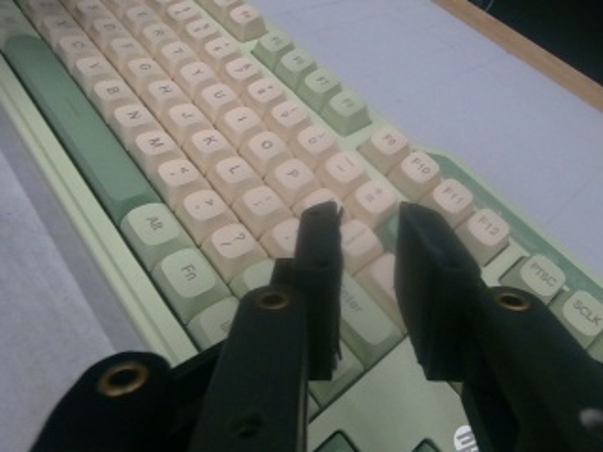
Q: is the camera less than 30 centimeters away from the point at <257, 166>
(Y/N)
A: Y
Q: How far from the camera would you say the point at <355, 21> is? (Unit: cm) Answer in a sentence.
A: Along the camera's viewing axis, the point at <355, 21> is 32.2 centimeters out.
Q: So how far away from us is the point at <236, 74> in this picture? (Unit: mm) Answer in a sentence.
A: The estimated depth of the point at <236, 74> from the camera is 198 millimeters.
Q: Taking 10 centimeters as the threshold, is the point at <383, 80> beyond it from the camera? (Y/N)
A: Y
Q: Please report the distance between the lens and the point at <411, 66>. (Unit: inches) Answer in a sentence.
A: The point at <411, 66> is at a depth of 11.6 inches.
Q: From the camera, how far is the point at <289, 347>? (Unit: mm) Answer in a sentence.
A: In this image, the depth of the point at <289, 347> is roughly 63 millimeters.
